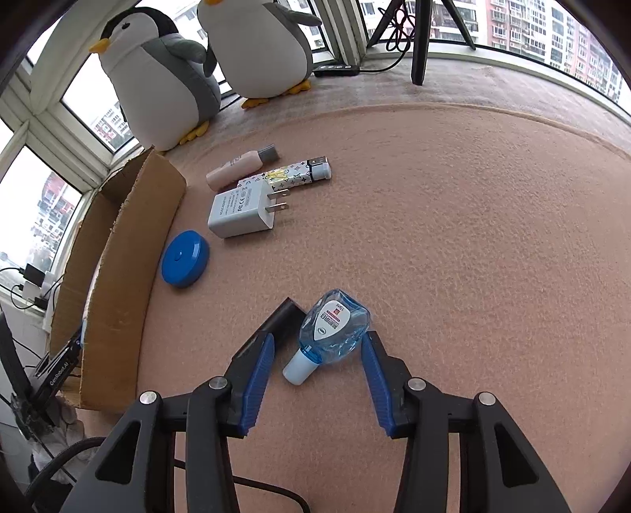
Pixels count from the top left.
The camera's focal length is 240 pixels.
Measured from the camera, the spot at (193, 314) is 16.9 cm away.
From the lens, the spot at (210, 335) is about 15.7 cm away.
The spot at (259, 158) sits 19.8 cm from the camera.
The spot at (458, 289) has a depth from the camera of 12.2 cm.
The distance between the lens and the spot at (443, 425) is 5.5 cm.
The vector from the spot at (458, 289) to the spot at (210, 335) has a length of 16.3 cm.
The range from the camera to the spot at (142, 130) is 26.7 cm.
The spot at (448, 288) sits 12.4 cm from the camera.
